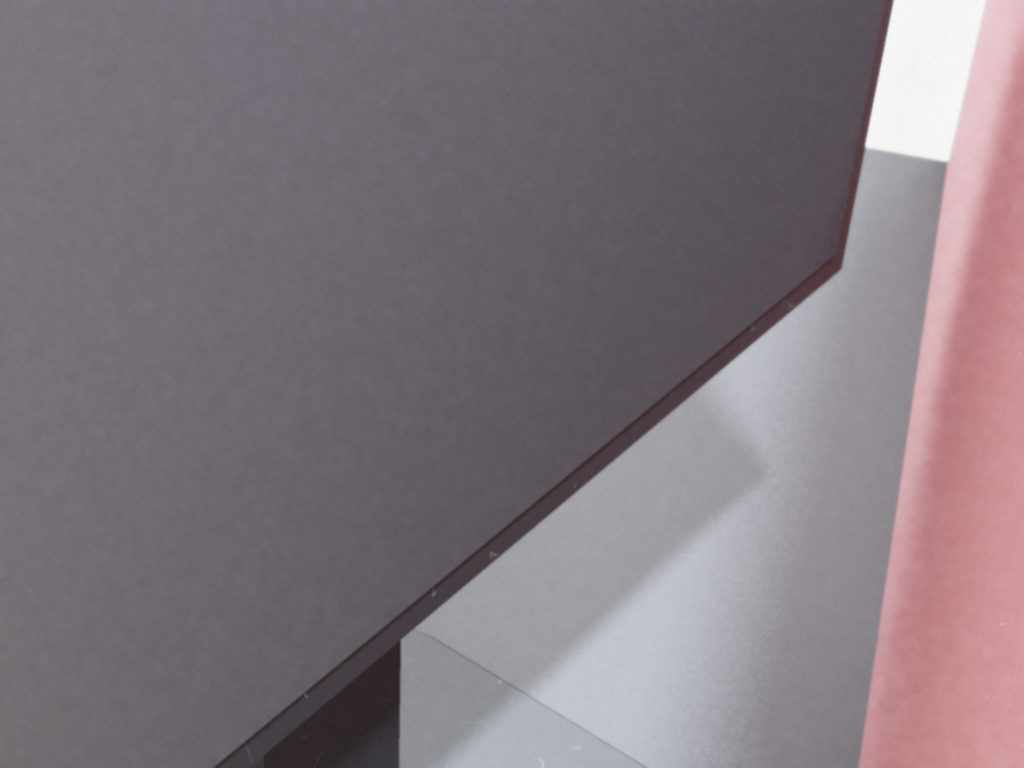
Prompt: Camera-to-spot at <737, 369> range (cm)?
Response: ~76.8 centimetres

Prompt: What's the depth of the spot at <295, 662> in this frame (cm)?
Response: ~41.2 centimetres

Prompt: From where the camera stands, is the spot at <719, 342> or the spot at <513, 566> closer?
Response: the spot at <719, 342>

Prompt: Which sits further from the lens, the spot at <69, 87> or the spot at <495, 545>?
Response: the spot at <495, 545>

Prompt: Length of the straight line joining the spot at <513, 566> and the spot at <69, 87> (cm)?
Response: ~40.3 centimetres

